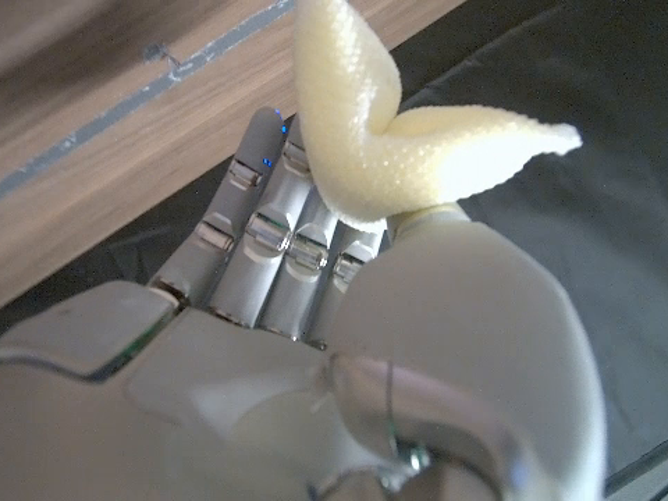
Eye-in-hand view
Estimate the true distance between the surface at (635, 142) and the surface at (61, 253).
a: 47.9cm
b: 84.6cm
b
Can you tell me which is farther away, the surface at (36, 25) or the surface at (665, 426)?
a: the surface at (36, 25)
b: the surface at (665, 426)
b
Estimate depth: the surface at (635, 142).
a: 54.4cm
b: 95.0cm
a
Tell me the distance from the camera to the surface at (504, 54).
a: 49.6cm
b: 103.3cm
a
